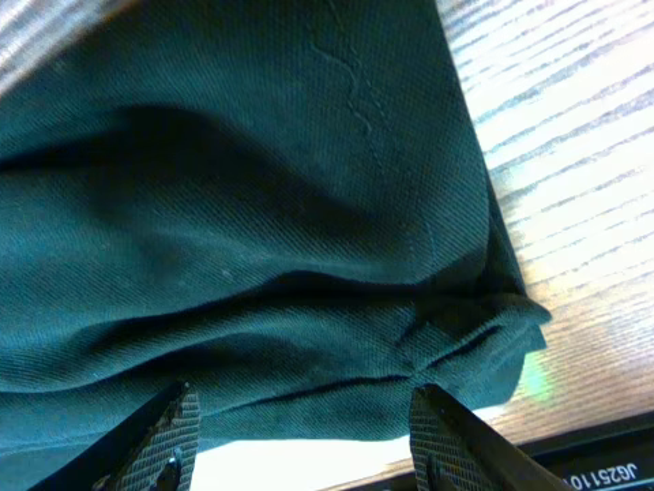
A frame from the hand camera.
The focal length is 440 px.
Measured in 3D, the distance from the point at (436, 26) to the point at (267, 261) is 0.058 m.
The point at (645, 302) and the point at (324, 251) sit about 0.133 m from each other.
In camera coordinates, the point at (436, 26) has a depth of 0.081 m.
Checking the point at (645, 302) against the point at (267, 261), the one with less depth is the point at (267, 261).
